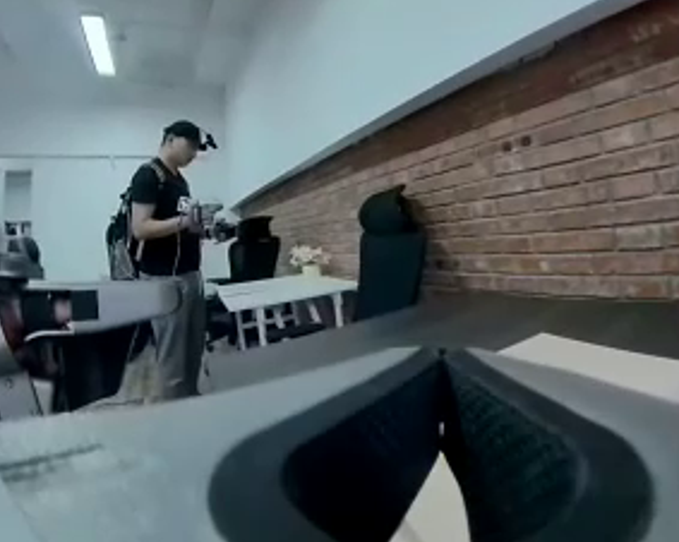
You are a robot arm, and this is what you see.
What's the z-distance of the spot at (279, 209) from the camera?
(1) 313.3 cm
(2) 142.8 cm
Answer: 1
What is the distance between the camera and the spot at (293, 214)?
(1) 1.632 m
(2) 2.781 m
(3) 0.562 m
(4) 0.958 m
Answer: 2
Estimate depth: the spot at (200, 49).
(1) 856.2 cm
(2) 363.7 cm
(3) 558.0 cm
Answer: 2
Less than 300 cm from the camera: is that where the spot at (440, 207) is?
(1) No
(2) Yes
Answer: 2
